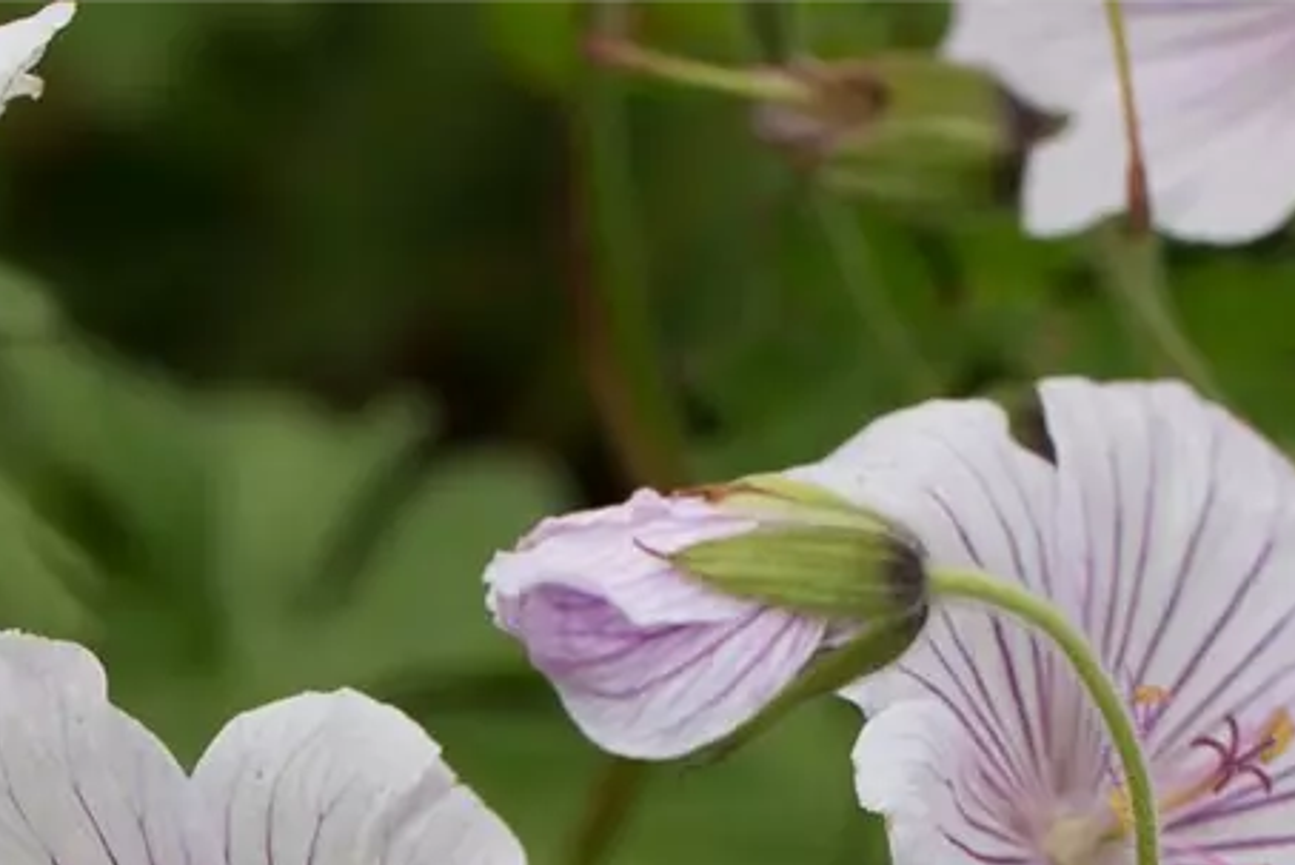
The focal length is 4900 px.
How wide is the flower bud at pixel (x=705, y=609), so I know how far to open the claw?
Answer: It measures about 0.8 centimeters.
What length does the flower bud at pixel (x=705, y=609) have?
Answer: Best guess, 1.5 centimeters.
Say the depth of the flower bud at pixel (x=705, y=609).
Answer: I'd estimate 16.8 centimeters.
